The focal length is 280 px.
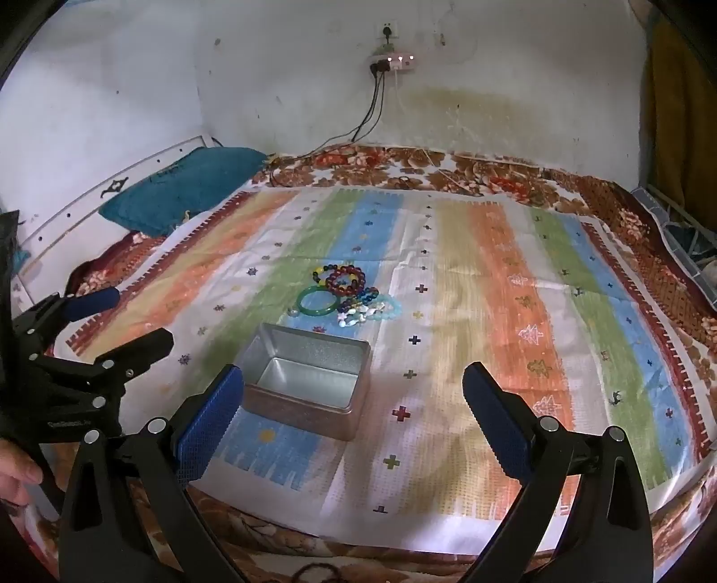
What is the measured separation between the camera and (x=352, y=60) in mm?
795

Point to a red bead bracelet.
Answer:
[345,278]

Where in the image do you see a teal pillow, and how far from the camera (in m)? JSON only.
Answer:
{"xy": [184, 184], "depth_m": 0.775}

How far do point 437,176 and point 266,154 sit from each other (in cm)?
75.3

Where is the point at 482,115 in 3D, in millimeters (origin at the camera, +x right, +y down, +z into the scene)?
(478, -677, 814)

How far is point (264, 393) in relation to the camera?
254mm

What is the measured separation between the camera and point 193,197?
78.4cm

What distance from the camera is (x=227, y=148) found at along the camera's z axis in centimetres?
101.0

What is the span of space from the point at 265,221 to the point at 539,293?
682mm

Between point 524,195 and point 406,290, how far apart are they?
2.123 feet

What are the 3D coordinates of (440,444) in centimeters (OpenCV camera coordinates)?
(9.0, 16.4, 25.8)

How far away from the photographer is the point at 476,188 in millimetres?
811

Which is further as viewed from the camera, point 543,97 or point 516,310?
point 543,97

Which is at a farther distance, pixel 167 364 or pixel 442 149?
pixel 442 149

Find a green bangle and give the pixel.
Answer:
(317,305)

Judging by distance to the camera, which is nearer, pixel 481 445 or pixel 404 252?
pixel 481 445

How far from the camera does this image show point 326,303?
456 mm

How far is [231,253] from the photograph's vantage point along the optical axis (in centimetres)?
60.1

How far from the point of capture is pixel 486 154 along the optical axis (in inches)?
35.78

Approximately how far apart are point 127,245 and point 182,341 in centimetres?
61.6

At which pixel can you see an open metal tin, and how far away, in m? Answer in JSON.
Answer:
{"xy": [296, 411], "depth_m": 0.256}
